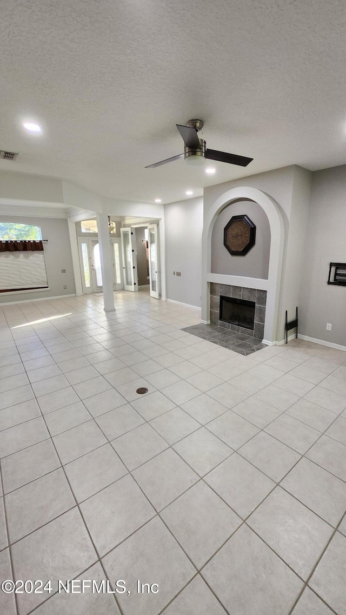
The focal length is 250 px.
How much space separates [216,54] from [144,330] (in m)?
4.21

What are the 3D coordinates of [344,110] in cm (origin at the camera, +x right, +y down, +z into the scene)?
(148, -171, 214)

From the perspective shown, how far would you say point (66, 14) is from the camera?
125 centimetres

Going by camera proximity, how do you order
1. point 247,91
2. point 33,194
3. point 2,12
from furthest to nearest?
point 33,194 > point 247,91 > point 2,12

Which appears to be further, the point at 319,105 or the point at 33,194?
the point at 33,194

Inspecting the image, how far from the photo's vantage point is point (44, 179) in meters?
4.27

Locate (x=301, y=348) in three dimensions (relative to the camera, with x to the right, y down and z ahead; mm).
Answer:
(2143, 686, 4121)

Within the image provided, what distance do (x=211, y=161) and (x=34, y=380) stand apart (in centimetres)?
383

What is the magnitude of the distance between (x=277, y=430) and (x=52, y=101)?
136 inches

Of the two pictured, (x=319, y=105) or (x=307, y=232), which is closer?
(x=319, y=105)

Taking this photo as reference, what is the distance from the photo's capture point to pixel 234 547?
145 cm

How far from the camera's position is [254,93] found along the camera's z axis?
1.92 m

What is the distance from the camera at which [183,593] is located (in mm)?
1259

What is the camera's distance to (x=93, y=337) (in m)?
4.77

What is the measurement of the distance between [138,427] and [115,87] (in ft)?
9.40

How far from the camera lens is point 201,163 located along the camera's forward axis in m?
2.34

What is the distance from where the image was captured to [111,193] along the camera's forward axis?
5531 mm

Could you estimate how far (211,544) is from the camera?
57.5 inches

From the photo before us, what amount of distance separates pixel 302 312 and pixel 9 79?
469 cm

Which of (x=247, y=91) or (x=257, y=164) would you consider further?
(x=257, y=164)

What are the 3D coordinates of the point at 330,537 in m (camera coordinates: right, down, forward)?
(0.96, 1.40, 1.50)

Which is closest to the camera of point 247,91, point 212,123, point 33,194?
point 247,91

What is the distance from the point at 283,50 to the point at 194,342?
3.70 meters
